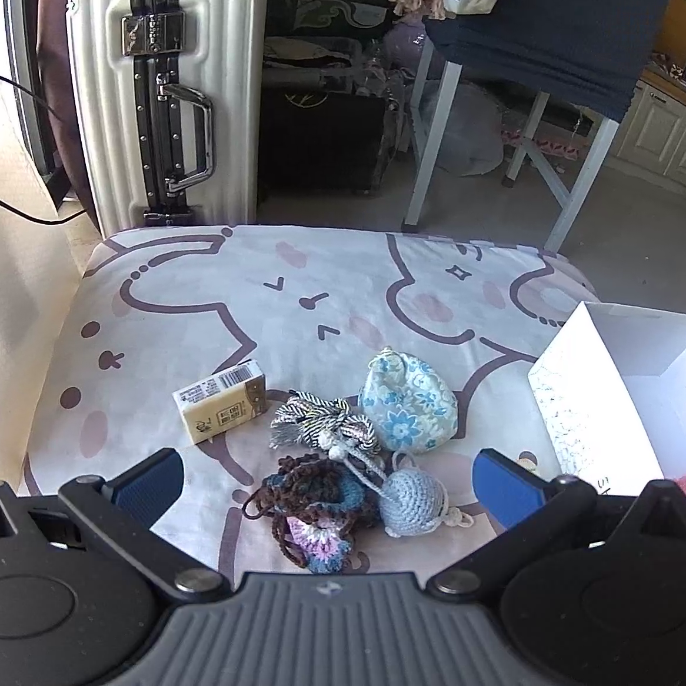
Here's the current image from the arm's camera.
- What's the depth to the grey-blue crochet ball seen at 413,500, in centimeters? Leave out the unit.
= 30.0
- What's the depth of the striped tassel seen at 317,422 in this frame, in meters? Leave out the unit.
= 0.353
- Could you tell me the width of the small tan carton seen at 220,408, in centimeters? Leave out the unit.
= 7.6
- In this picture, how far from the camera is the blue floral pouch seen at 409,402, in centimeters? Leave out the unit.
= 38.4
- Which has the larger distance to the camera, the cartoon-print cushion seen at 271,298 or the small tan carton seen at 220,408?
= cartoon-print cushion
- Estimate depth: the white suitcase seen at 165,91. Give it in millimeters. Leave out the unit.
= 412
